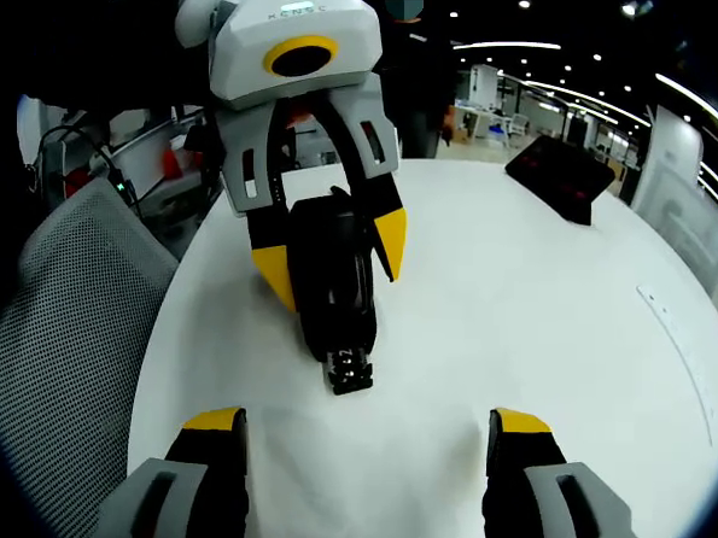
Depth-wise, the surface at (199, 185) exceeds the surface at (223, 306) by 74.6 centimeters.
Looking through the camera, the surface at (164, 216) is about 107.4 centimeters away.
The depth of the surface at (255, 314) is 18.0 centimeters.
The range offset of the surface at (488, 274) beyond the surface at (438, 451) is 9.6 centimeters.
The surface at (425, 439) is at a depth of 11.0 centimeters.
Measured point to point, the surface at (255, 314) and the surface at (223, 306) are 3.3 centimeters apart.
Measured point to point, the surface at (164, 216) and the surface at (488, 274) are 148.8 centimeters apart.
